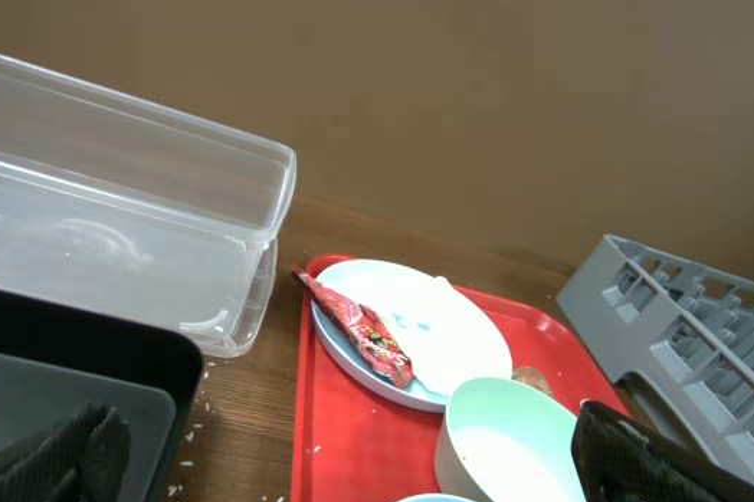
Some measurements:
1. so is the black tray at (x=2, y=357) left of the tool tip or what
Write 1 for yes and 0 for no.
1
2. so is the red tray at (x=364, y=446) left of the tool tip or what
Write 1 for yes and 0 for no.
0
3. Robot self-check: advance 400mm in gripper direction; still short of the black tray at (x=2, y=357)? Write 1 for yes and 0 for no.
0
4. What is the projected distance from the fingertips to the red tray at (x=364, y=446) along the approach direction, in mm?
around 149mm
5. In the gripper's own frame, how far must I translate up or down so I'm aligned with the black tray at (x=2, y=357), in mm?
98mm down
